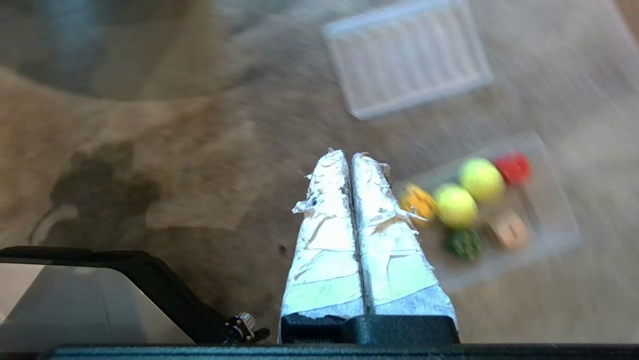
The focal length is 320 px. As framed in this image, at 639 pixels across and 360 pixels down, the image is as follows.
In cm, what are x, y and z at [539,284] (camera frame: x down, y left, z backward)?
(19.0, -40.7, -58.8)

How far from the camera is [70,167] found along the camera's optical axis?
596 mm

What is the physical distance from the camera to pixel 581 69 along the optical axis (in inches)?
24.39

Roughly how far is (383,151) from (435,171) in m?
0.104

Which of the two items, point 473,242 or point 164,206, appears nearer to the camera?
point 473,242

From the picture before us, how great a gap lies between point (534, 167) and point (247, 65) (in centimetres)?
57.7

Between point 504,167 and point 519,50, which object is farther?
point 519,50

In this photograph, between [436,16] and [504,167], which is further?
[436,16]

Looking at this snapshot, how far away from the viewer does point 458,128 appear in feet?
1.986

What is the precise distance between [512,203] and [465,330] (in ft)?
0.818

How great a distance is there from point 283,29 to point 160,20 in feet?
0.785

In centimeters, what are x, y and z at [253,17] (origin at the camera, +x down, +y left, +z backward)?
(-31.7, 12.9, -61.7)

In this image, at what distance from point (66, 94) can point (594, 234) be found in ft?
3.397

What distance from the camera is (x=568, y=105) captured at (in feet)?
2.013

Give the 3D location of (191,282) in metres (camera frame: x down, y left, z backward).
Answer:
(0.183, 0.235, -0.584)

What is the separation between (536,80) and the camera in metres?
0.615

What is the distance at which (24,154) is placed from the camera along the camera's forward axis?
0.597 m

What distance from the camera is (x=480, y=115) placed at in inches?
23.92

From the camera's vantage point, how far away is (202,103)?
605mm

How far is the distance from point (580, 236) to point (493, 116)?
0.278m

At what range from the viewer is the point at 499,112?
0.609 metres
